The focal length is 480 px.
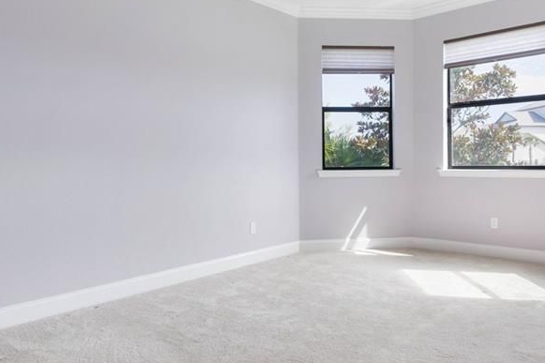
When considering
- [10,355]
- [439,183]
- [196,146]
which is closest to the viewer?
[10,355]

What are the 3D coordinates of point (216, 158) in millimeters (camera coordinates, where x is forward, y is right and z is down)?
(4239, -474, -201)

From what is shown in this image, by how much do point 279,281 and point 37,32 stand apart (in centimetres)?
243

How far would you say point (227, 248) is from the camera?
14.3 ft

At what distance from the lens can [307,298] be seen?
340 cm

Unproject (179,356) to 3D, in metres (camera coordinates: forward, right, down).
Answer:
(2.50, -0.45, 0.88)

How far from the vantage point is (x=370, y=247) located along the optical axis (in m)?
5.10

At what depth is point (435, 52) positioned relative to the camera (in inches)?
190

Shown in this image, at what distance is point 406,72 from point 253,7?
1.75 meters

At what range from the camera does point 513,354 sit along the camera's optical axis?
2315 mm

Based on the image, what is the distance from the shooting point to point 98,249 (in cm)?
347

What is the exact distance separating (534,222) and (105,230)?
366 cm

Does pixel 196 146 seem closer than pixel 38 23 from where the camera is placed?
No

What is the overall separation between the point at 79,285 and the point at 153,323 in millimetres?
683

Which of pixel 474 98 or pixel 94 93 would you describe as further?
pixel 474 98

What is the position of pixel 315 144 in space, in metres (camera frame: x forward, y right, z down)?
(5.01, 0.47, -0.39)

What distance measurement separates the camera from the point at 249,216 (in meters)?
4.55

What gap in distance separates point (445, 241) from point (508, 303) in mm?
1809

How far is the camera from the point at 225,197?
4.32 m

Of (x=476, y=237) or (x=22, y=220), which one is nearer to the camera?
(x=22, y=220)

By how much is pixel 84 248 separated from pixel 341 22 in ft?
10.9

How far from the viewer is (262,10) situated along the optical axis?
15.2ft

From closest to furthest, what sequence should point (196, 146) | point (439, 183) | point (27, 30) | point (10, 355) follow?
point (10, 355) → point (27, 30) → point (196, 146) → point (439, 183)
